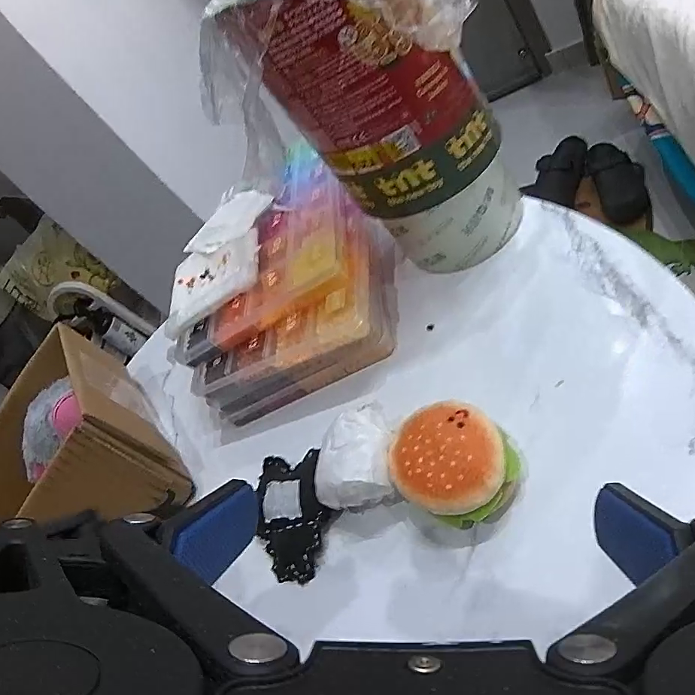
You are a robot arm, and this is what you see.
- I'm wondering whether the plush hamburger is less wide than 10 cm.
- Yes
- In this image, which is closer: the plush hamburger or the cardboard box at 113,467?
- The plush hamburger
